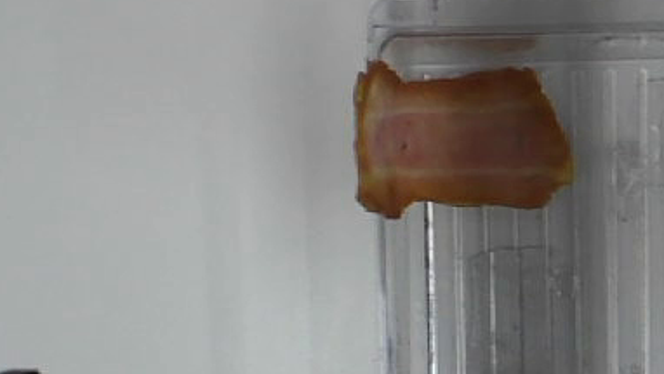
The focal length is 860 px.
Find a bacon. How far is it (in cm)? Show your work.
Location: (475, 138)
Edges: (464, 75), (464, 204)
Size in the image = 204 − 75 = 129 px
True size ≈ 4.6 cm
Depth = focal length × true size ÷ size in the image = 860 × 4.6 ÷ 129 = 30.7 cm
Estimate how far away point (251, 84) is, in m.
0.307
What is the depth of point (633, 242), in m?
0.310
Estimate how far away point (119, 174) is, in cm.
31.0
